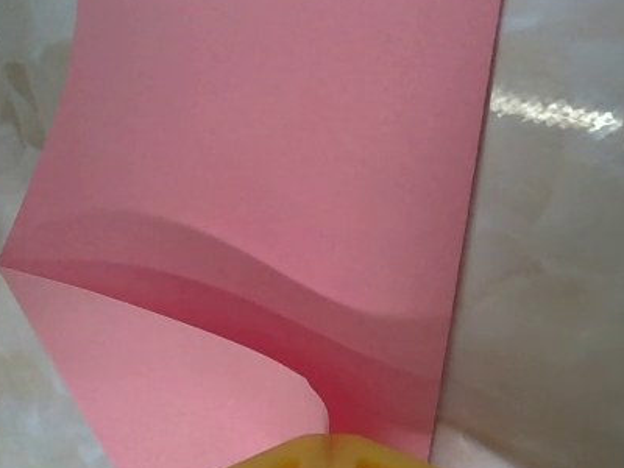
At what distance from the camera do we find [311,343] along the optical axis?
0.369 ft

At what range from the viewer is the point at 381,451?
0.083 meters

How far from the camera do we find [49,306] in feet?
0.532

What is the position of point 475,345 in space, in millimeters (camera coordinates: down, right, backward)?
(18, 26, -96)

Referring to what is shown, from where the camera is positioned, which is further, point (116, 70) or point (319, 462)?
point (116, 70)

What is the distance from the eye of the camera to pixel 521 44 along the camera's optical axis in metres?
0.084

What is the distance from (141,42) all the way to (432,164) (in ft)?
0.222

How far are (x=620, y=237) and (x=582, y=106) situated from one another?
0.060ft

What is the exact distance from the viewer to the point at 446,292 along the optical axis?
96mm

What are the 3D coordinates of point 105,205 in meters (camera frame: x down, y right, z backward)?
(-0.007, -0.047, -0.140)

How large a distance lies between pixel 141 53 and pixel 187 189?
1.16 inches

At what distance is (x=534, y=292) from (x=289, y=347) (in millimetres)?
47

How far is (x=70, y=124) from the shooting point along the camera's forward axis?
14.2 cm

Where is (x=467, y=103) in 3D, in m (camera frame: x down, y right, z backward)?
(-0.019, 0.023, -0.089)

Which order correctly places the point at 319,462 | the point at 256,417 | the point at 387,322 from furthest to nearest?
1. the point at 256,417
2. the point at 387,322
3. the point at 319,462

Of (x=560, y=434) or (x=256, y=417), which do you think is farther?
(x=256, y=417)

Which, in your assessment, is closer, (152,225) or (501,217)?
(501,217)

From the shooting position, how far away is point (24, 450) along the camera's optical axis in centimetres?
18.5

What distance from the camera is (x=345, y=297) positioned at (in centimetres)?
10.7

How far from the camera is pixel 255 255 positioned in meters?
0.117

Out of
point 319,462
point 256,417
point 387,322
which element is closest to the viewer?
point 319,462

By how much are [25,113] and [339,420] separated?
0.108 metres
